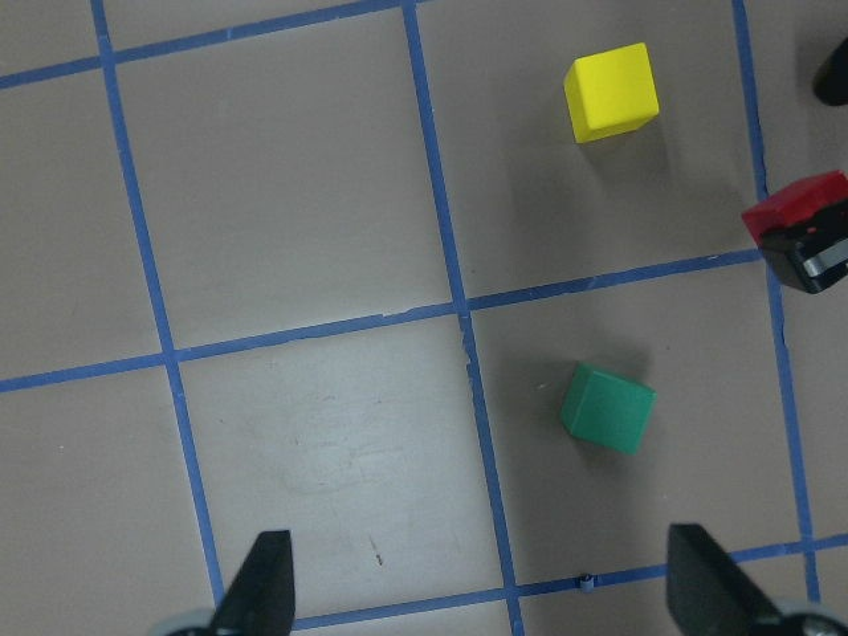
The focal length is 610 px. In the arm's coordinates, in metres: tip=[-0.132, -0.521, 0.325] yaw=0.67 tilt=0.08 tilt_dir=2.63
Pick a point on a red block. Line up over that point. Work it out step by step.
Red block: pixel (808, 195)
Spot straight below the gripper: (460, 378)
Offset right in the image ≈ 0.220 m
Offset up in the image ≈ 0.125 m
Image right, in the arm's axes = (cos(yaw), sin(yaw)) = (cos(0.67), sin(0.67)) = (0.784, 0.621)
Image up, in the arm's axes = (-sin(yaw), cos(yaw)) = (-0.621, 0.784)
Move = offset right × image right + offset up × image up = 0.220 × (0.784, 0.621) + 0.125 × (-0.621, 0.784) = (0.095, 0.235) m
New position = tip + move = (-0.132, -0.521) + (0.095, 0.235) = (-0.037, -0.286) m
Distance to move = √(0.095² + 0.235²) = 0.253 m
Lined up before the move (within 0.02 m)? 0.253 ≥ 0.02, so no
